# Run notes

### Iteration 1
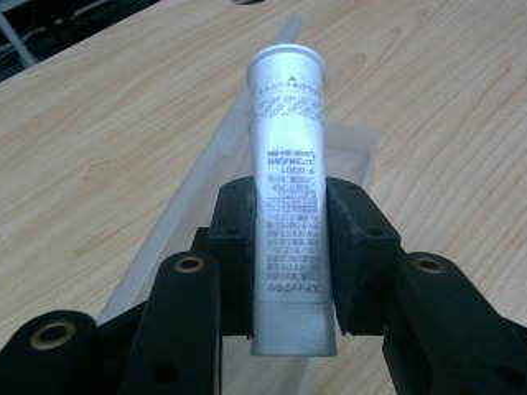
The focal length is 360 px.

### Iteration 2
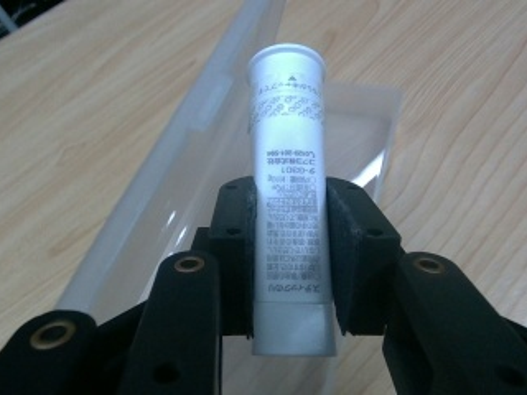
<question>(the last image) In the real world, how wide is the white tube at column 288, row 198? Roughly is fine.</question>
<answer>about 19 mm</answer>
